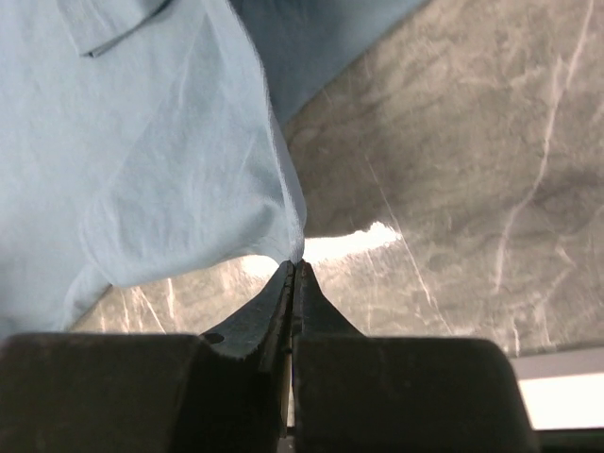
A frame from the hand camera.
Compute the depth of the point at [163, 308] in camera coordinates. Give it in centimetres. 28.6
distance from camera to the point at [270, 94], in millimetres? 198
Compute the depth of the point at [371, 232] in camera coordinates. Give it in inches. 8.1
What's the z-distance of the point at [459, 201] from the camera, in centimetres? 18.4
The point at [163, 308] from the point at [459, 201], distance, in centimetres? 22.7
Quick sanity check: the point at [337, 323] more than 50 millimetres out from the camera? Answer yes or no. Yes.
